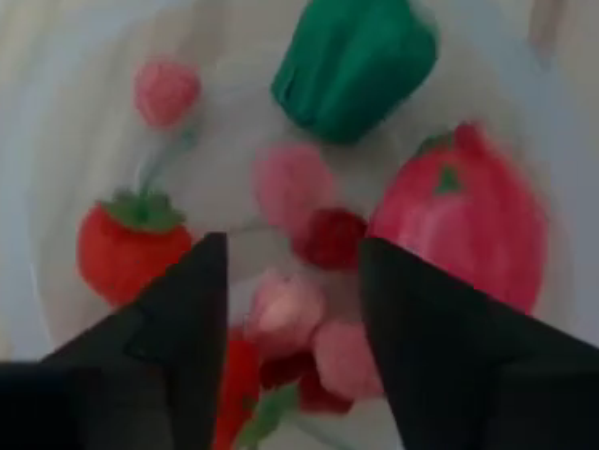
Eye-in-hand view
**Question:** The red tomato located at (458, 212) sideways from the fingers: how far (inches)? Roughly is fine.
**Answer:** Around 2 in right.

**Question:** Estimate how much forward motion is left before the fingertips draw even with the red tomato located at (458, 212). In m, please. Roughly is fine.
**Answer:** I'd say 0.03 m.

